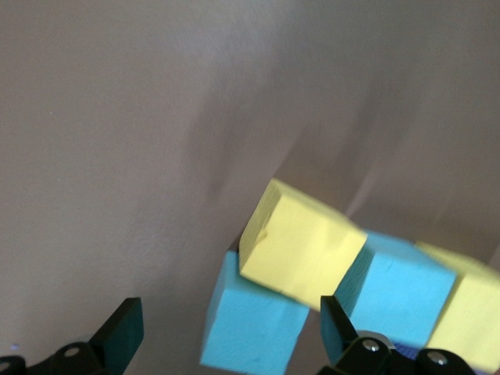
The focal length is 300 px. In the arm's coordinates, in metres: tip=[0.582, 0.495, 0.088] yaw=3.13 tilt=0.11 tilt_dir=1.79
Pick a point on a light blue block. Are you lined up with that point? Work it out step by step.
Light blue block: at (393, 292)
Spot straight below the gripper: (234, 236)
Gap right in the image ≈ 0.107 m
Gap up in the image ≈ -0.021 m
Image right, in the arm's axes = (cos(yaw), sin(yaw)) = (cos(3.13), sin(3.13)) = (-1.000, 0.012)
Image up, in the arm's axes = (-sin(yaw), cos(yaw)) = (-0.012, -1.000)
Move = gap right · image right + gap up · image up = 0.107 · (-1.000, 0.012) + (-0.021) · (-0.012, -1.000) = (-0.107, 0.022) m
New position = tip + move = (0.582, 0.495) + (-0.107, 0.022) = (0.475, 0.517) m
Distance to move = √((-0.107)² + 0.022²) = 0.109 m
Lined up (within 0.02 m)? 0.109 ≥ 0.02, so no
